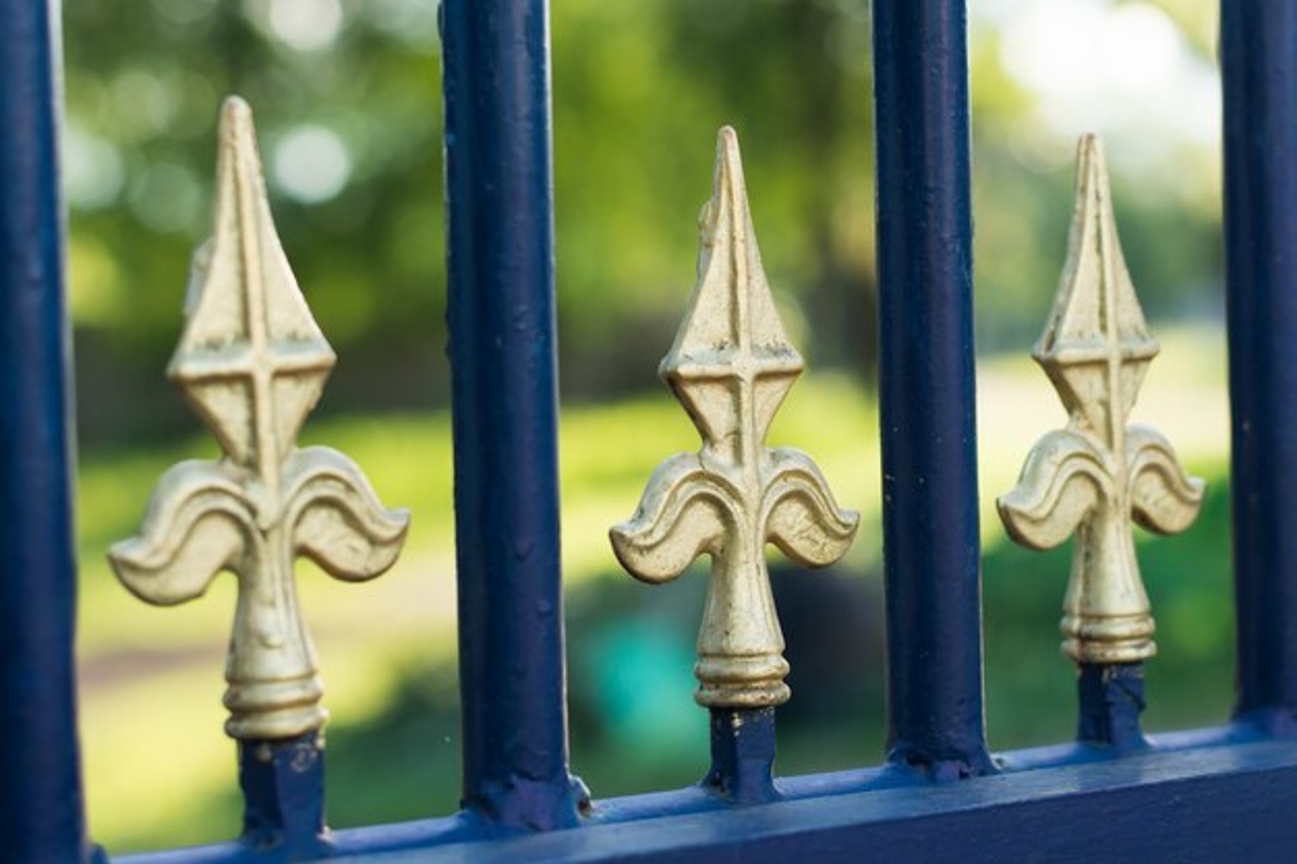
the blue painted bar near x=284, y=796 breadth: 0.019 m
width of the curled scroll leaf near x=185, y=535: 0.024 m
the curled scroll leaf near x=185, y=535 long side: 0.037 m
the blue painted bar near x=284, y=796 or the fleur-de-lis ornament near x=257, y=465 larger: The fleur-de-lis ornament
